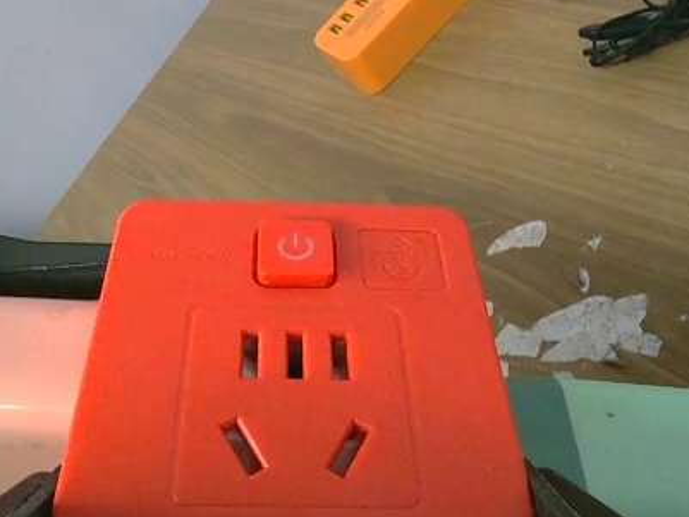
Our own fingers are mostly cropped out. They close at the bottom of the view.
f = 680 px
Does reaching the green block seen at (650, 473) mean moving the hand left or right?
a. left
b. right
b.
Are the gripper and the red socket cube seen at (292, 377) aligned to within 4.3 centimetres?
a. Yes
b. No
a.
